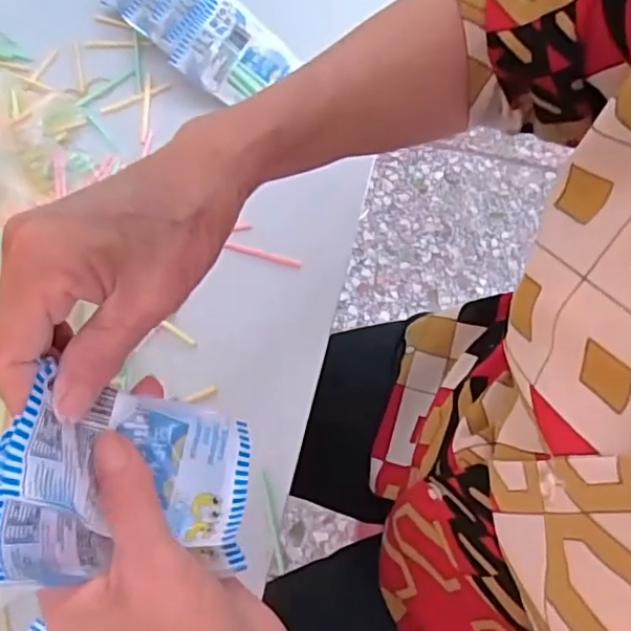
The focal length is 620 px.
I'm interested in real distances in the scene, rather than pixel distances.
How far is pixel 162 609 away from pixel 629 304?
0.202 m

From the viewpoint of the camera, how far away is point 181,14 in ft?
1.626

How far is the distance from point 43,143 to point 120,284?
0.828 ft

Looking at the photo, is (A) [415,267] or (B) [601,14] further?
(A) [415,267]

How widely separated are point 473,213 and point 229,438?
3.681 ft

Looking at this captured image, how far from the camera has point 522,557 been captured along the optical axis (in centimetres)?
27.1

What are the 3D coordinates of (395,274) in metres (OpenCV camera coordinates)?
(0.157, -0.081, 1.228)

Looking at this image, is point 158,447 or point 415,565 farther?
point 415,565

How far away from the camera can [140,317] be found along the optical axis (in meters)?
0.230

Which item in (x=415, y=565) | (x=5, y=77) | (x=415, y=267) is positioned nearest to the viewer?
(x=415, y=565)

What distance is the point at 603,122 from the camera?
25.6 cm

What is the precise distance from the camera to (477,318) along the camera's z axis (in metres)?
0.492

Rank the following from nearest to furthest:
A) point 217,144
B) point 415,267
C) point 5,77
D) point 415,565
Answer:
point 217,144
point 415,565
point 5,77
point 415,267

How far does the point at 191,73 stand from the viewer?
0.484m

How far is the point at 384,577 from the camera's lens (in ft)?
1.493

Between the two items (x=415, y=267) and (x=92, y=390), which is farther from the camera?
(x=415, y=267)

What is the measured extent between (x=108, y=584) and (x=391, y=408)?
0.329 metres

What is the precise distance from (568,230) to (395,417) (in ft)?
0.901

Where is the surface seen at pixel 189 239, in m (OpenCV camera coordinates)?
(-0.048, -0.029, 0.232)

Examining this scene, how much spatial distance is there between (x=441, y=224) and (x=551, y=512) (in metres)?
1.070

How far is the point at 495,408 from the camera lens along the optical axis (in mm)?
372

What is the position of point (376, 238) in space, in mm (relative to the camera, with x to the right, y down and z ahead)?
(122, -154, 1245)

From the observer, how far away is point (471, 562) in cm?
37.0
